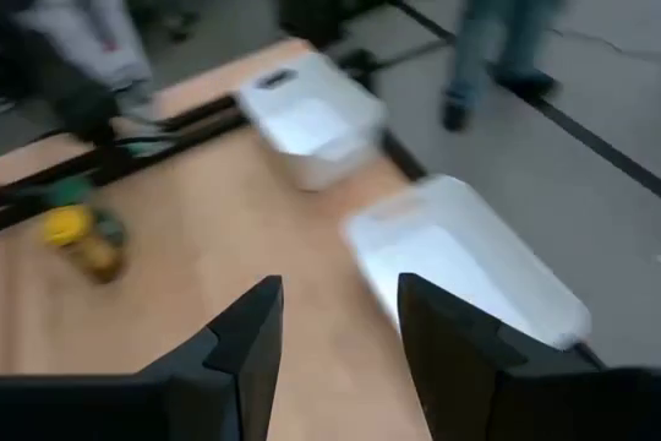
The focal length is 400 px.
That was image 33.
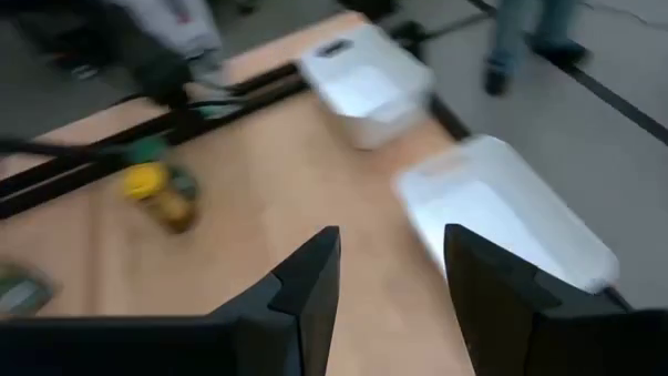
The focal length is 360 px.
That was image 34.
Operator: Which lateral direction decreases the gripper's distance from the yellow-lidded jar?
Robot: Left
